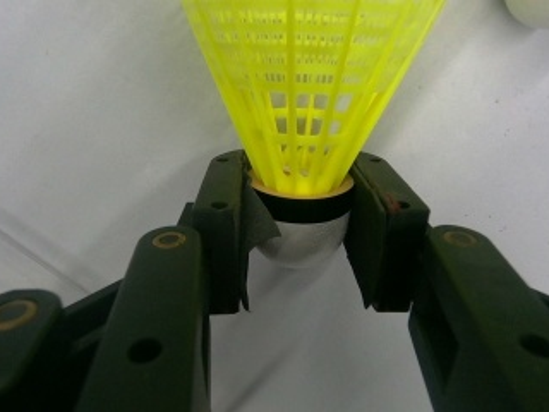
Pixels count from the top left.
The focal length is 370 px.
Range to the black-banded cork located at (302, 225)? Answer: 87 millimeters
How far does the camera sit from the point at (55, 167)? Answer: 103 millimeters
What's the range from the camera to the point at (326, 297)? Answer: 115 millimeters
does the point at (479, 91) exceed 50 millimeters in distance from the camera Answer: Yes
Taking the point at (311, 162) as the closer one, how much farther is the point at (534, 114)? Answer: 23 millimeters
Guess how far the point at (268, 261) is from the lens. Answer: 112 millimeters
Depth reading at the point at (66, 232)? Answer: 106 millimeters
